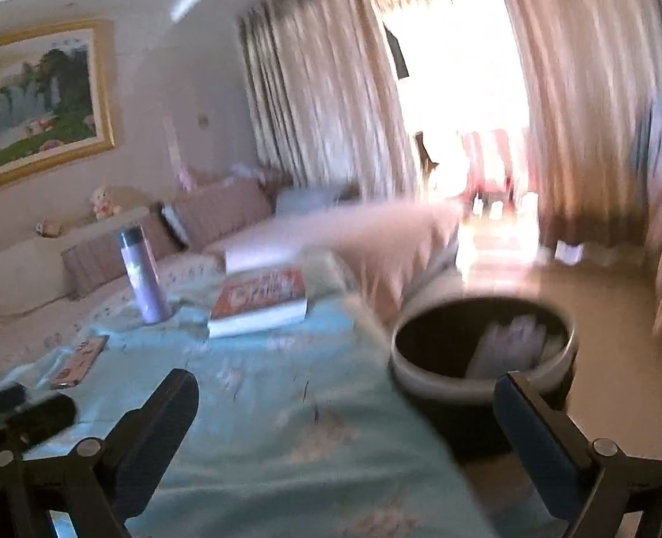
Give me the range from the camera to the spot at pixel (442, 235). about 168.2 cm
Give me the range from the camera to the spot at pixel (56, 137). about 168.2 cm
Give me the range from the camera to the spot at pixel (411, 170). about 216.0 cm
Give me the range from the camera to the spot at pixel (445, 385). about 27.9 cm
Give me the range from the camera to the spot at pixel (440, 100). about 303.7 cm
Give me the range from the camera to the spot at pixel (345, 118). about 230.9 cm
